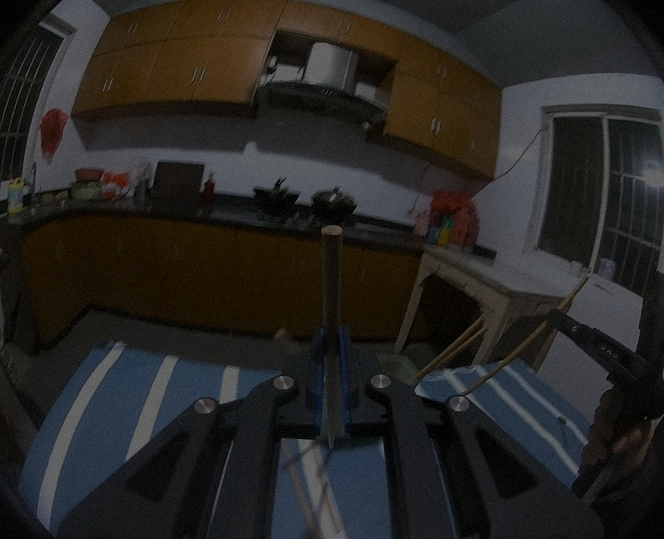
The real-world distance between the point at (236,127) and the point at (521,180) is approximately 7.4 ft.
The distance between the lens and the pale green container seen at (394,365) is 1.2 ft.
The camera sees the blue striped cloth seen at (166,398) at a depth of 1.1 ft.
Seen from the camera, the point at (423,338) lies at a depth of 6.2 ft.
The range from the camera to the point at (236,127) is 5.3 ft.
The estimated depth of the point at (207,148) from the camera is 5.3 ft.
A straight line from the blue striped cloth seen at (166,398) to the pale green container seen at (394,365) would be 1.3 ft long.
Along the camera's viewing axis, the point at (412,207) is 7.0 ft out.
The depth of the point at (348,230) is 5.5 ft.
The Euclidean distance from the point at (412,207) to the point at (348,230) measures 2.6 ft.
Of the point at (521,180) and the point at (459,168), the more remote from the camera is the point at (459,168).
